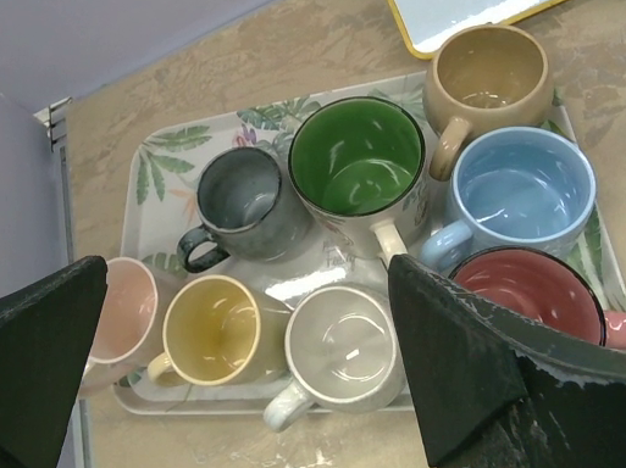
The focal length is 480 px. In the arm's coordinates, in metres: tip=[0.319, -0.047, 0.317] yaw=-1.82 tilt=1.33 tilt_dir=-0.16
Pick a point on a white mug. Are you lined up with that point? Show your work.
White mug: at (343, 355)
Going straight down, the gripper lands at: (377, 367)
Offset right in the image ~ -0.028 m
Offset up in the image ~ 0.012 m
Image right, in the arm's axes = (cos(yaw), sin(yaw)) = (cos(-1.82), sin(-1.82)) = (-0.247, -0.969)
Image up, in the arm's axes = (-sin(yaw), cos(yaw)) = (0.969, -0.247)
Move = offset right * image right + offset up * image up = -0.028 * (-0.247, -0.969) + 0.012 * (0.969, -0.247) = (0.019, 0.024) m
New position = tip + move = (0.319, -0.047) + (0.019, 0.024) = (0.338, -0.023) m
Distance to move = sqrt(0.019**2 + 0.024**2) = 0.031 m
Lined up (within 0.02 m)? 0.031 >= 0.02, so no
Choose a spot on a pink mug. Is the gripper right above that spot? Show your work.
Pink mug: at (525, 279)
Going straight down, the gripper lands at: (377, 367)
Offset right in the image ~ 0.111 m
Offset up in the image ~ 0.041 m
Image right, in the arm's axes = (cos(yaw), sin(yaw)) = (cos(-1.82), sin(-1.82)) = (-0.247, -0.969)
Image up, in the arm's axes = (-sin(yaw), cos(yaw)) = (0.969, -0.247)
Move = offset right * image right + offset up * image up = 0.111 * (-0.247, -0.969) + 0.041 * (0.969, -0.247) = (0.012, -0.118) m
New position = tip + move = (0.319, -0.047) + (0.012, -0.118) = (0.331, -0.165) m
Distance to move = sqrt(0.012**2 + (-0.118)**2) = 0.119 m
Lined up (within 0.02 m)? 0.119 >= 0.02, so no
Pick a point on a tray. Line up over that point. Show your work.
Tray: at (172, 156)
Going straight down, the gripper lands at: (377, 367)
Offset right in the image ~ -0.213 m
Offset up in the image ~ 0.243 m
Image right, in the arm's axes = (cos(yaw), sin(yaw)) = (cos(-1.82), sin(-1.82)) = (-0.247, -0.969)
Image up, in the arm's axes = (-sin(yaw), cos(yaw)) = (0.969, -0.247)
Move = offset right * image right + offset up * image up = -0.213 * (-0.247, -0.969) + 0.243 * (0.969, -0.247) = (0.288, 0.146) m
New position = tip + move = (0.319, -0.047) + (0.288, 0.146) = (0.607, 0.099) m
Distance to move = sqrt(0.288**2 + 0.146**2) = 0.323 m
Already lined up (within 0.02 m)? 0.323 >= 0.02, so no
